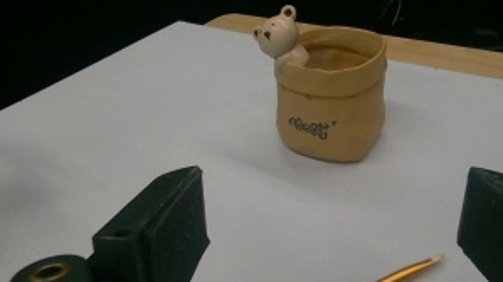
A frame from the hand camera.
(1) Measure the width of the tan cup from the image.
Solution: 72 millimetres
